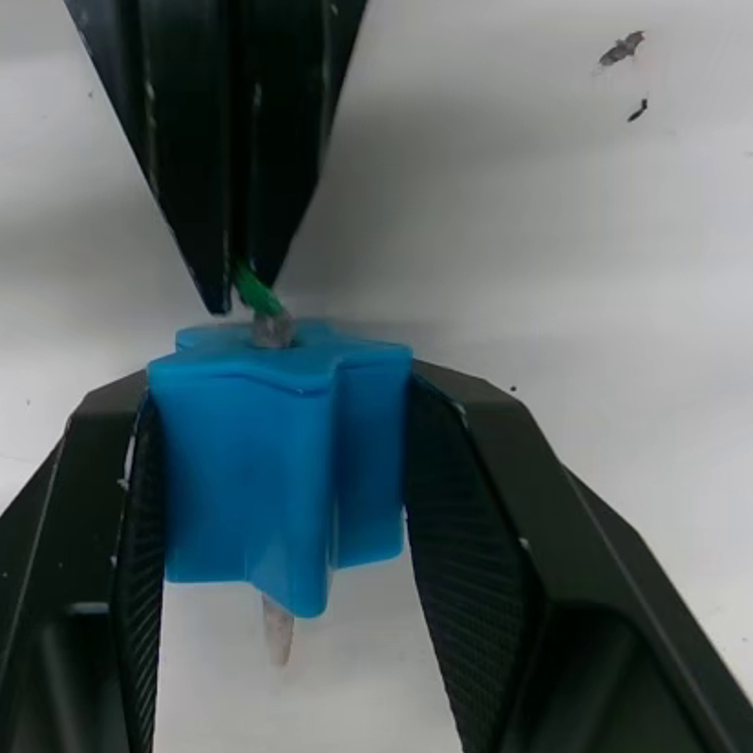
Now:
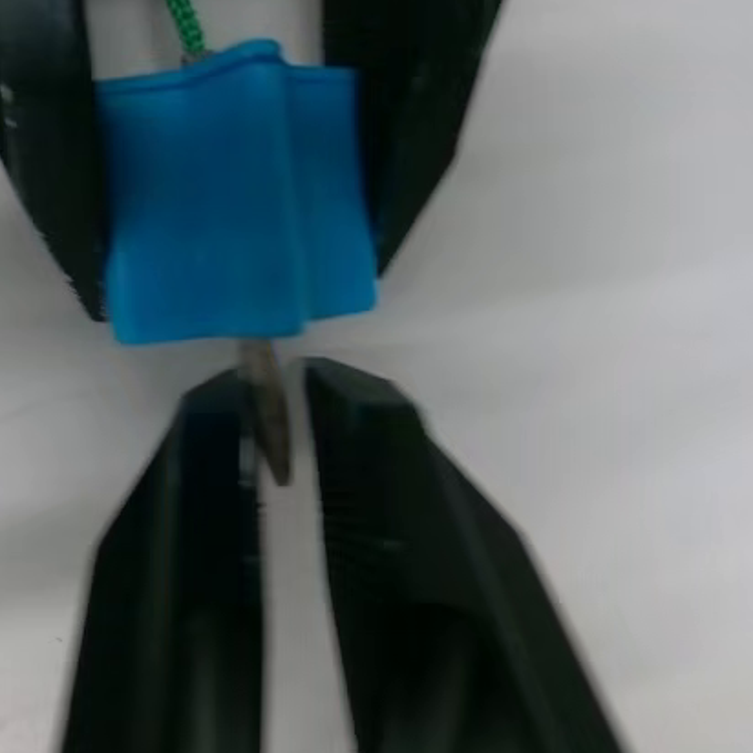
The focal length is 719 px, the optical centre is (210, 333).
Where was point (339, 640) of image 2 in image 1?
on the gripper
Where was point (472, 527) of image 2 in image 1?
on the gripper
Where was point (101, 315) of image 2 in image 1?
moved
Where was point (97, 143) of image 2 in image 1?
[153, 429]
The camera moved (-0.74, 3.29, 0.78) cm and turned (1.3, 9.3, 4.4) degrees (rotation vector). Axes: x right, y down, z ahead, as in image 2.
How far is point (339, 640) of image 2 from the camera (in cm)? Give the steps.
In image 1: it moves with the camera, so can't triangulate
Estimated depth: about 7.8 cm
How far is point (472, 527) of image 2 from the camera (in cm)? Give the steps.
In image 1: it moves with the camera, so can't triangulate
Estimated depth: about 6.8 cm
